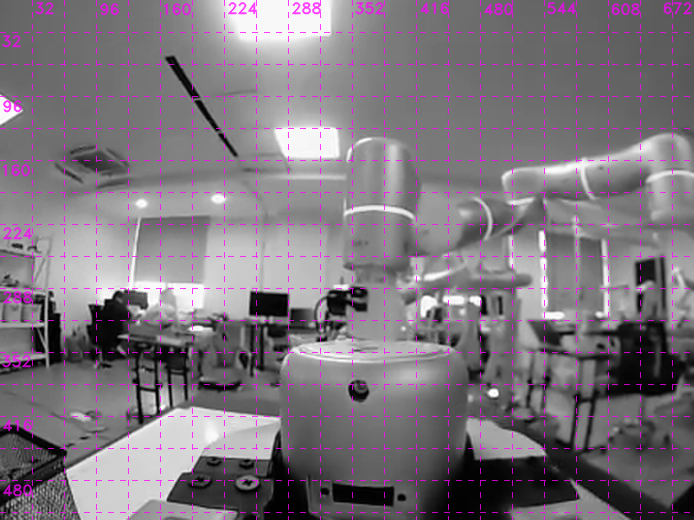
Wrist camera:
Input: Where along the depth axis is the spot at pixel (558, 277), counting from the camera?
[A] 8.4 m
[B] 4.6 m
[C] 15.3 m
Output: B
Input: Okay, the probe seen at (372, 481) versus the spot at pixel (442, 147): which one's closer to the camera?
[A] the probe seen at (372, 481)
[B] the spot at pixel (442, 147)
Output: A
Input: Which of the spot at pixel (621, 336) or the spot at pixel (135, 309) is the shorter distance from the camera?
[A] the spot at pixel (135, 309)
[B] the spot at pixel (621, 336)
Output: B
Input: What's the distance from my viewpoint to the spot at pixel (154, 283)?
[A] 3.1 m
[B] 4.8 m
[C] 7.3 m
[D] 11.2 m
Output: B
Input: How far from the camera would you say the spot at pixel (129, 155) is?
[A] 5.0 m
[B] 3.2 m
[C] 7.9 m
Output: B
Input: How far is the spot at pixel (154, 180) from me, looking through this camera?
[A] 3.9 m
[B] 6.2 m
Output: A
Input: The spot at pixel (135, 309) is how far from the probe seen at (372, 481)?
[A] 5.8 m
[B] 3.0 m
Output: A
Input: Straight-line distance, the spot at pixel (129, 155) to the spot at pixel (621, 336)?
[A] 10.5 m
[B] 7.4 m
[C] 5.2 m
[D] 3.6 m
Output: C
